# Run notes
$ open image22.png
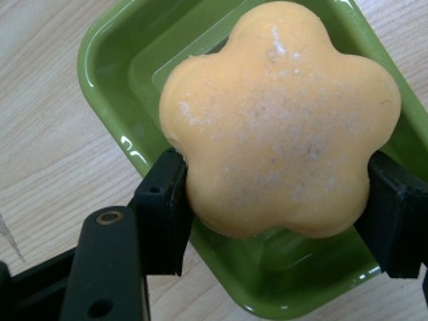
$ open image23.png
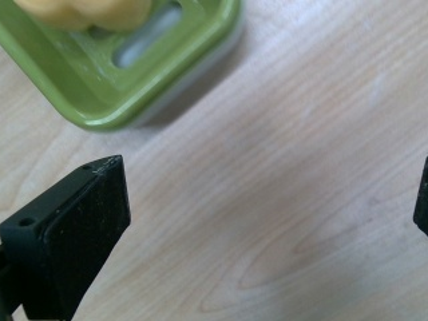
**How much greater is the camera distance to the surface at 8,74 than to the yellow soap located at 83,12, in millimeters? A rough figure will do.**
I'd say 48 mm.

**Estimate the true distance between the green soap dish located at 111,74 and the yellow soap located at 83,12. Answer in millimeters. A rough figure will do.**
33 mm or so.

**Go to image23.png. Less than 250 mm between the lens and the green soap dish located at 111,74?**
yes

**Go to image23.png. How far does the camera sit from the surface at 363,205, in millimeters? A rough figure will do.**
Looks like 150 mm.

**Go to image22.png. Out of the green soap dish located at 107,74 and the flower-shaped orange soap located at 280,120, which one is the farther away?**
The green soap dish is farther.

